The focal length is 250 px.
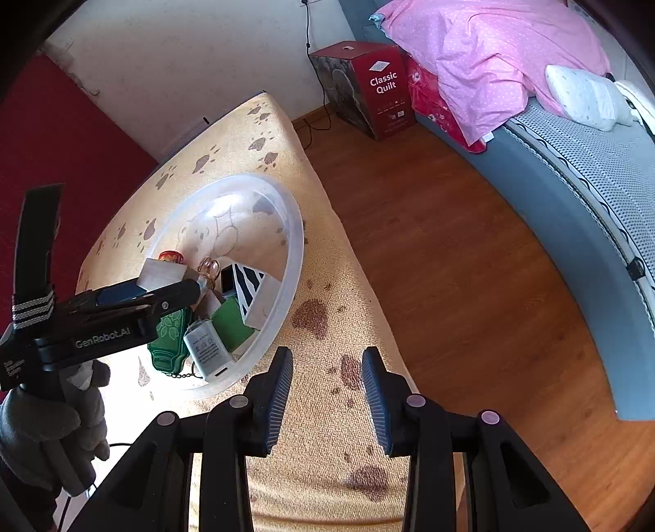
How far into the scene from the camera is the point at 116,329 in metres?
0.10

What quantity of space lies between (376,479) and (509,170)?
40.69 inches

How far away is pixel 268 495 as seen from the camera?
150 millimetres

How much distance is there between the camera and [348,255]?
20.4cm

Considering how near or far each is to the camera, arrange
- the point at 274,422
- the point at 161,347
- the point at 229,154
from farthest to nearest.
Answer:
the point at 229,154
the point at 161,347
the point at 274,422

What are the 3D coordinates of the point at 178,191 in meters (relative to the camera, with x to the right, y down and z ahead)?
(-0.253, -0.163, 0.348)

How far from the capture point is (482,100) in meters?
0.59

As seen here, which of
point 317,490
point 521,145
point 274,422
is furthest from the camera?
point 521,145

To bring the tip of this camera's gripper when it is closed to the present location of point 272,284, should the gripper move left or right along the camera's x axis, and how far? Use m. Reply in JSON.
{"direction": "left", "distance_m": 0.044}

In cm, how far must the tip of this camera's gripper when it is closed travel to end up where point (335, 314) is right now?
5.9

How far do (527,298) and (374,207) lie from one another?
735 millimetres

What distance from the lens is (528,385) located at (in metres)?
0.60

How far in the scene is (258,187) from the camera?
0.756 ft

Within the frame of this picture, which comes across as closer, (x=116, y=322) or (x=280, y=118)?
(x=116, y=322)

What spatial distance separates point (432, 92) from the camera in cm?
83.3

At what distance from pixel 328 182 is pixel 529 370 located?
3.937 feet

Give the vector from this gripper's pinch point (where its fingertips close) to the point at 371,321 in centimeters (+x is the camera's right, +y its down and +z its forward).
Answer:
(2.9, -1.3, 4.7)

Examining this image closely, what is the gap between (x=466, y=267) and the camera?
2.714 ft

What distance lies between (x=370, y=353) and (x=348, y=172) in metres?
1.24

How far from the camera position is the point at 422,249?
911 mm

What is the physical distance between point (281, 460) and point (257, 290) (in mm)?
132

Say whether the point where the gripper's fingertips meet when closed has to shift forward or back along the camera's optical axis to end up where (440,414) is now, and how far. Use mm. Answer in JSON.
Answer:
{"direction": "back", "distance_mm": 60}

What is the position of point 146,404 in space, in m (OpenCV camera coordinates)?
(-0.223, 0.141, 0.224)

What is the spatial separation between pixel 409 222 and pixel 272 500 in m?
1.00

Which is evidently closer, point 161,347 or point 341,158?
point 161,347

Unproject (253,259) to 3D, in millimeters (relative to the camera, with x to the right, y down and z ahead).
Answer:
(-72, -28, 231)

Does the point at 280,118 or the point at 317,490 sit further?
the point at 280,118
